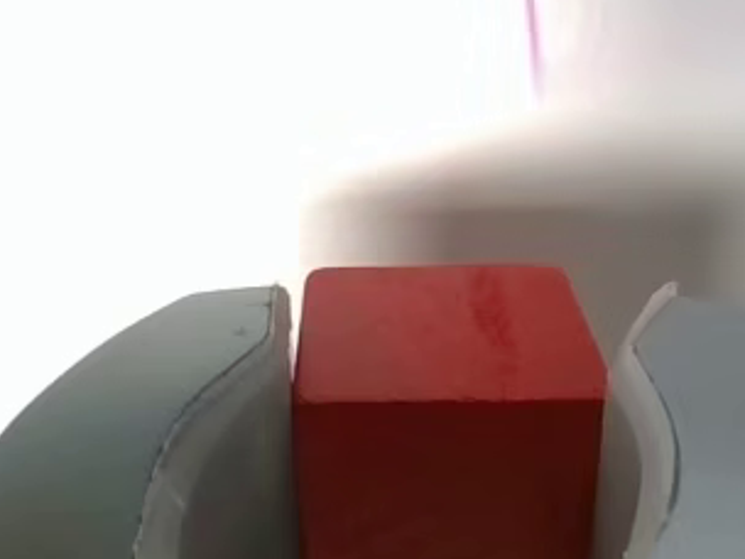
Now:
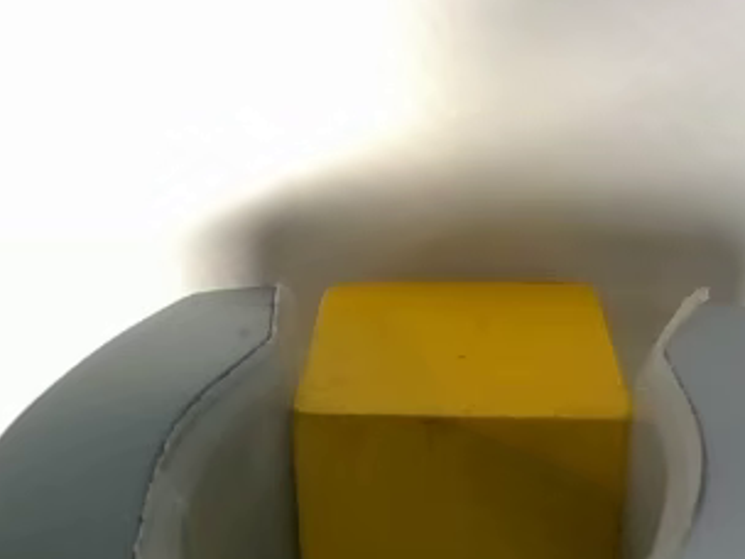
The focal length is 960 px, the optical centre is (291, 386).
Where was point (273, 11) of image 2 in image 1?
out of view
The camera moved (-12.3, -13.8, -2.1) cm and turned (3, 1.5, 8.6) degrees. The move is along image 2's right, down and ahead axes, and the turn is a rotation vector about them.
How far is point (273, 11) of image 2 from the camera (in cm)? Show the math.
Same point in image 1: out of view, so can't triangulate
Depth: about 13.6 cm
